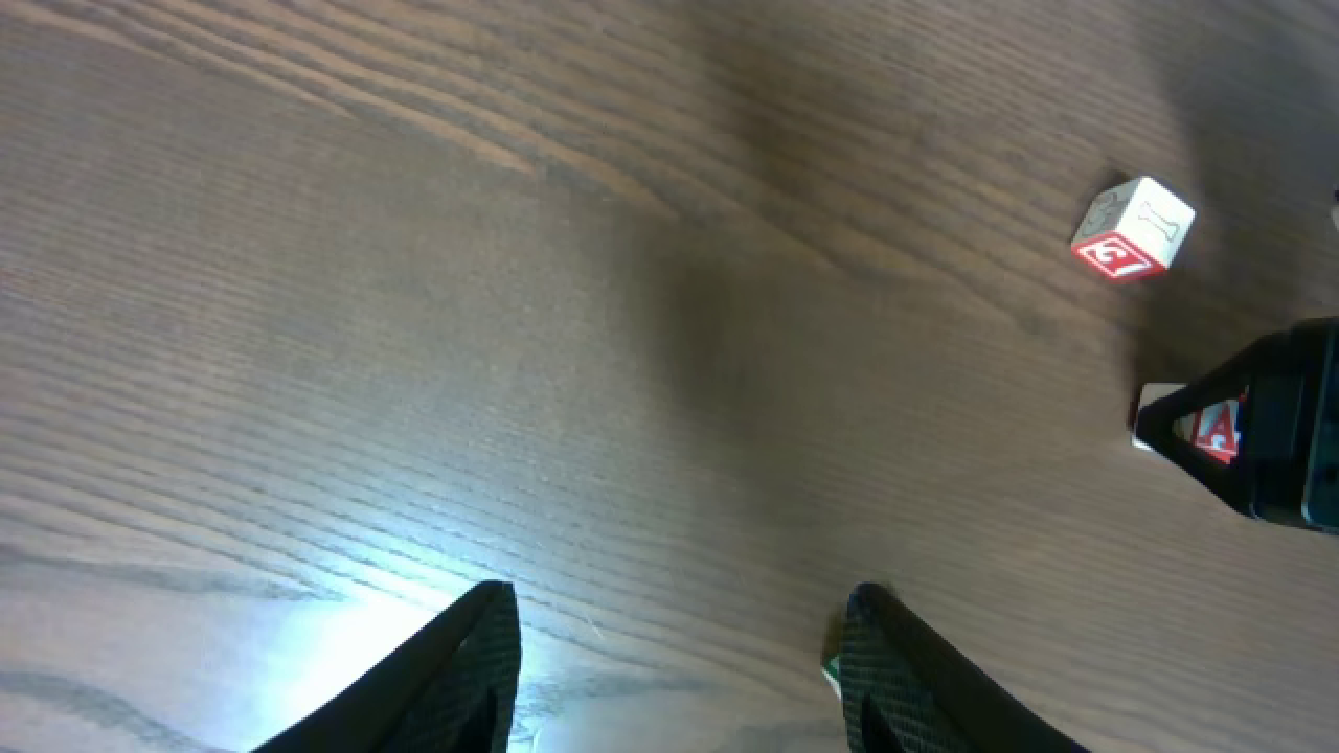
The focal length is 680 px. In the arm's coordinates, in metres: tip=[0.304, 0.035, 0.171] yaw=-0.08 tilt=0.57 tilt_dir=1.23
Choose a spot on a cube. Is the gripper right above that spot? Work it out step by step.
Cube: at (1137, 220)
Spot straight below the gripper: (595, 503)
Offset right in the picture ≈ 0.223 m
Offset up in the picture ≈ 0.121 m
Picture right, in the arm's axes = (cos(yaw), sin(yaw)) = (cos(-0.08), sin(-0.08)) = (0.997, -0.080)
Picture up, in the arm's axes = (-sin(yaw), cos(yaw)) = (0.080, 0.997)
Move = offset right × picture right + offset up × picture up = 0.223 × (0.997, -0.080) + 0.121 × (0.080, 0.997) = (0.232, 0.103) m
Goal = tip + move = (0.304, 0.035) + (0.232, 0.103) = (0.536, 0.138) m
Length of the move = √(0.232² + 0.103²) = 0.254 m
Lined up (within 0.02 m)? 0.254 ≥ 0.02, so no
